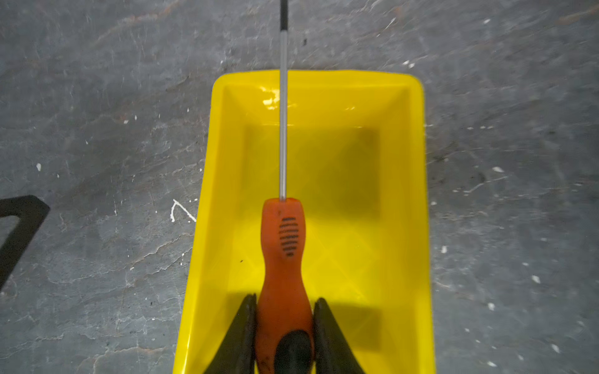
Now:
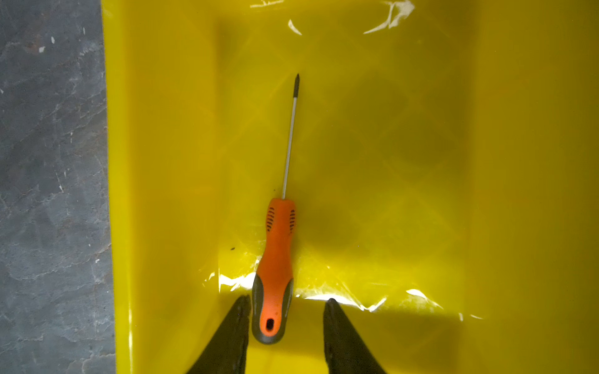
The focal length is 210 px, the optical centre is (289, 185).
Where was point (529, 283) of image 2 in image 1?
[398, 273]
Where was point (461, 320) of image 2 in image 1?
[381, 310]
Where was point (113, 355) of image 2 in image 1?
[129, 351]
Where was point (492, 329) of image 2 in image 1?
[391, 308]
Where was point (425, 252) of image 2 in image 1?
[359, 266]
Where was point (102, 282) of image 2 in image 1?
[132, 285]
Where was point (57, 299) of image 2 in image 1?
[87, 300]
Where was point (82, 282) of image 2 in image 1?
[114, 286]
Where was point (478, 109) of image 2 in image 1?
[382, 187]
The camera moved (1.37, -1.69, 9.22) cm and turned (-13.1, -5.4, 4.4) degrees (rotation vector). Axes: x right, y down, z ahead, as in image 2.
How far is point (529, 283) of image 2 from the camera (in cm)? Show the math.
In image 1: (398, 273)
Lens distortion: small, but non-square pixels can throw off triangulation
Estimated depth ~ 8.6 cm
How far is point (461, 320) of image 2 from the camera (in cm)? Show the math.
In image 1: (381, 310)
Lens distortion: small, but non-square pixels can throw off triangulation
Estimated depth ~ 12.7 cm
